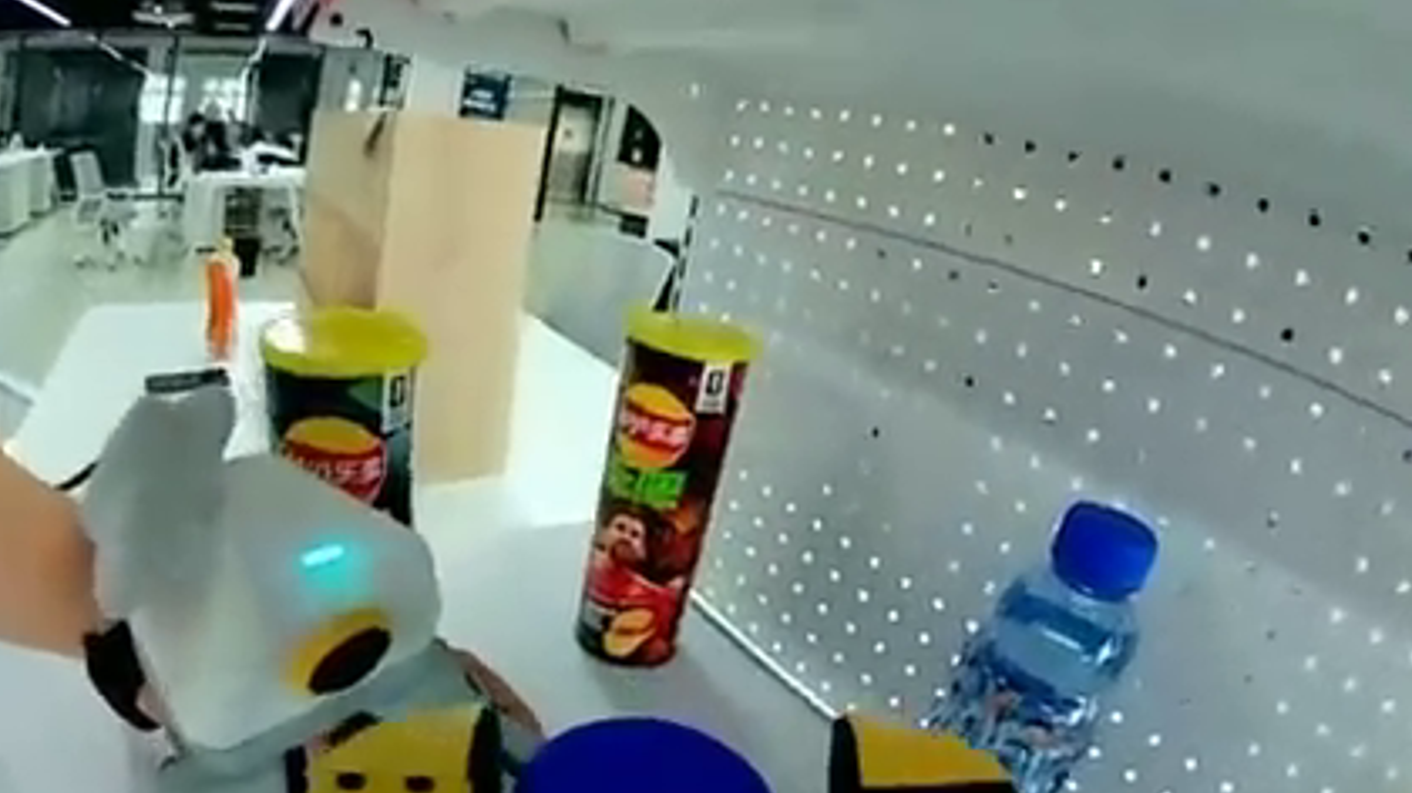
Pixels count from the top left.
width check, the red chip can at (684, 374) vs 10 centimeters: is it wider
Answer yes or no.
No.

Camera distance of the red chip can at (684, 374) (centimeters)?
~35.3 centimeters.

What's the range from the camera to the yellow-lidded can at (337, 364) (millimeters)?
~237 millimeters.

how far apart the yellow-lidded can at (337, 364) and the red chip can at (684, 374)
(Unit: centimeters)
~17.2 centimeters.

